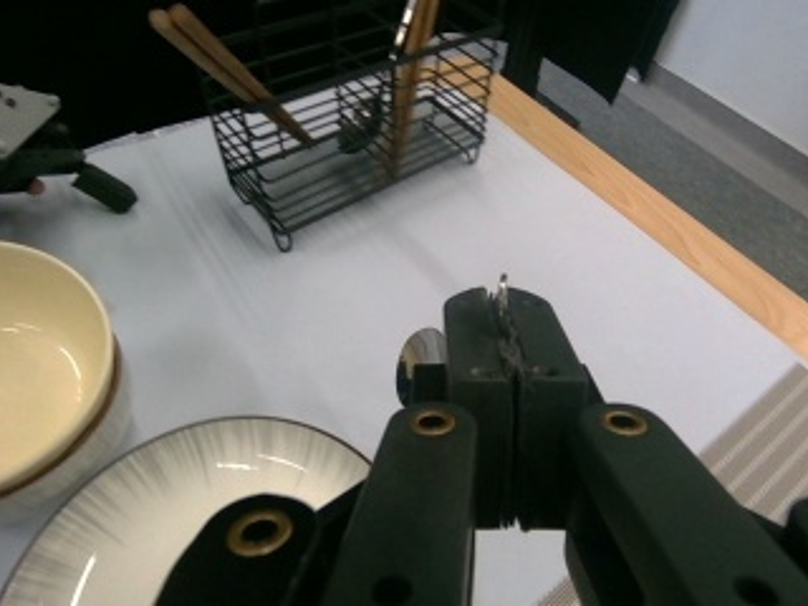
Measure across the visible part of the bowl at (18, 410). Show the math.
Real span: about 12.3 cm
Opposite edges: (18, 246), (18, 513)
Span in the image = 513 - 246 = 267 px
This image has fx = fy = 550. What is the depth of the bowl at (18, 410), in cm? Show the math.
Distance from the camera = focal length * real span / span in the image = 550 * 12.3 / 267 = 25.3 cm
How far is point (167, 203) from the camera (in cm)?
43.4
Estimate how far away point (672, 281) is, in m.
0.432
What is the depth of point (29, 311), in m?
0.285
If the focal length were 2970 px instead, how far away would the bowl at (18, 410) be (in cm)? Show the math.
Distance from the camera = focal length * real span / span in the image = 2970 * 12.3 / 267 = 136.8 cm
